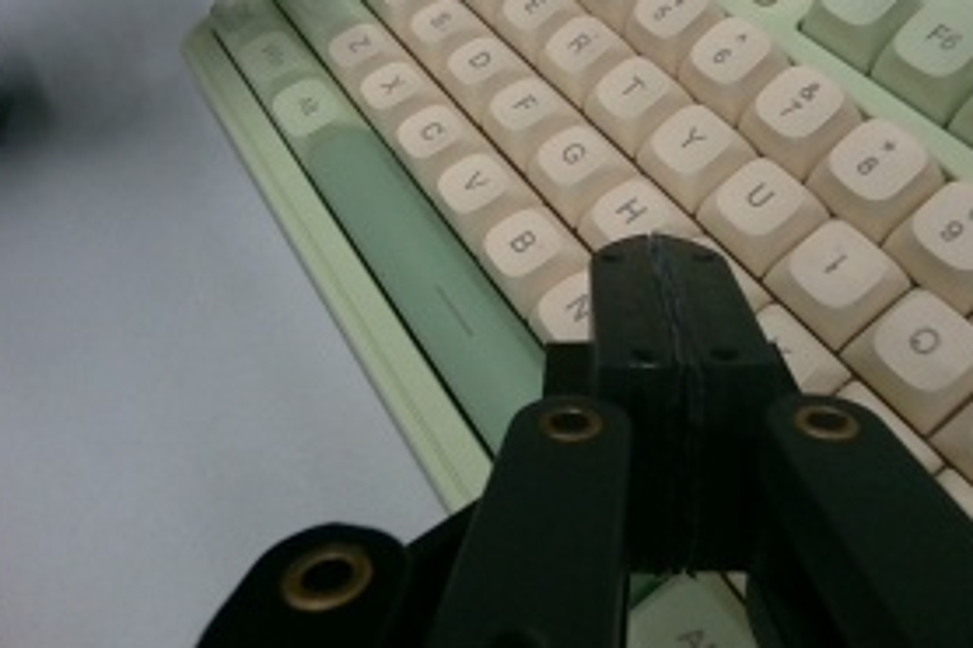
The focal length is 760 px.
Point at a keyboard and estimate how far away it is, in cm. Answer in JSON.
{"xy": [586, 50], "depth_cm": 16.8}
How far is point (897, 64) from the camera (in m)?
0.144
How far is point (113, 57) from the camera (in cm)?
25.5
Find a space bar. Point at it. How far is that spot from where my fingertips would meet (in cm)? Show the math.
Where the fingertips would meet: at (643, 292), depth ≈ 11.2 cm
Space bar: at (484, 352), depth ≈ 13.8 cm
Ahead = object depth - fingertip depth = 13.8 - 11.2 = 2.6 cm
Right of the fingertips ≈ -2.7 cm
Down from the fingertips ≈ 1.2 cm
Distance = sqrt(ahead^2 + right^2 + down^2) = sqrt(2.6^2 + (-2.7)^2 + 1.2^2) = 3.9 cm
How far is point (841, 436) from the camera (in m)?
0.066
